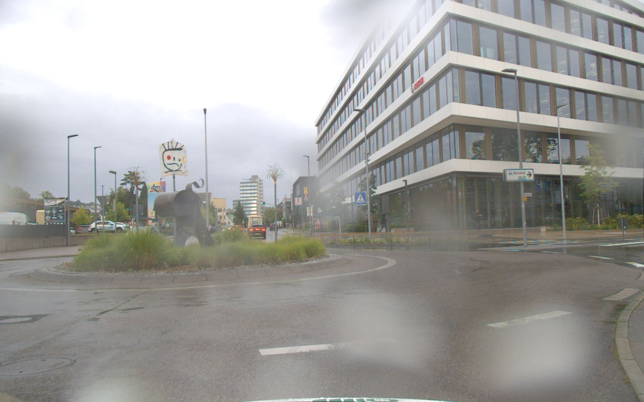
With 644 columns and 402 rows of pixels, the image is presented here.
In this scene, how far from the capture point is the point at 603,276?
1144 centimetres

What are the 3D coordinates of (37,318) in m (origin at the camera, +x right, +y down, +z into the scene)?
(-4.61, 1.82, 8.61)

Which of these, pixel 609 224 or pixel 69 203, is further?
pixel 69 203

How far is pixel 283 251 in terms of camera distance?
1540cm

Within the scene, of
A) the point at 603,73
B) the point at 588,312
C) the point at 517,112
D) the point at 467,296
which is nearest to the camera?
the point at 588,312

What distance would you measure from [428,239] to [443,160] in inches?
855

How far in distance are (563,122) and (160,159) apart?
46509mm

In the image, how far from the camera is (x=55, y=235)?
40.7 meters

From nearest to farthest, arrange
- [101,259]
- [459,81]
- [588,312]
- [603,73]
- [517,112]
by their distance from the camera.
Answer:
[588,312] < [101,259] < [459,81] < [517,112] < [603,73]

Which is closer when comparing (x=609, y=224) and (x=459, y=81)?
(x=609, y=224)

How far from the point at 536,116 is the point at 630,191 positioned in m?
33.3

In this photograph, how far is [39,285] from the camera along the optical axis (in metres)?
13.3

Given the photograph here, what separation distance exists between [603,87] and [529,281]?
55113 millimetres

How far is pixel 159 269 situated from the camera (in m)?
15.0

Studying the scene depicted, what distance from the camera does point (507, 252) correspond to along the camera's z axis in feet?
67.2

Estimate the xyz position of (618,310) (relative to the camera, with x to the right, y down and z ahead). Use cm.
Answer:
(409, 151, 761)

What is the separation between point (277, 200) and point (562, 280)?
30.5 ft

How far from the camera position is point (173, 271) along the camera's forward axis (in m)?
14.1

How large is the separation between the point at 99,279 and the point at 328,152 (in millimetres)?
22091

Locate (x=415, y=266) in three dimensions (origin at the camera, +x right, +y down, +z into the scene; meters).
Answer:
(2.46, 1.85, 15.18)

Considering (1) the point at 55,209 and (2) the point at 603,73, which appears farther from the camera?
(2) the point at 603,73

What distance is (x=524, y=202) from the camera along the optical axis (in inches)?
2122

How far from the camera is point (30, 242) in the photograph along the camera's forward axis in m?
35.6
